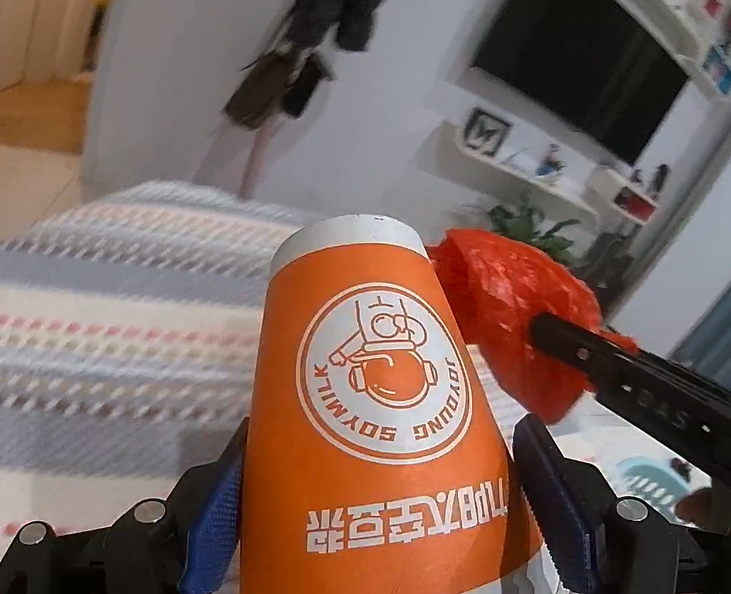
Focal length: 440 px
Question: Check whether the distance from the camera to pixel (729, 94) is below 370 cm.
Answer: Yes.

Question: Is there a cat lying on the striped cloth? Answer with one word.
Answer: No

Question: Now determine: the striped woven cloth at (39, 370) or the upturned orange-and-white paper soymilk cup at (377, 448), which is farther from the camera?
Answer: The striped woven cloth.

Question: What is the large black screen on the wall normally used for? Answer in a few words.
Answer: watching shows and films

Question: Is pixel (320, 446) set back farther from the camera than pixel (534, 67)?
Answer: No.

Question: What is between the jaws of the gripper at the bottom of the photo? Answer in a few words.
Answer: an upside-down orange and white cup

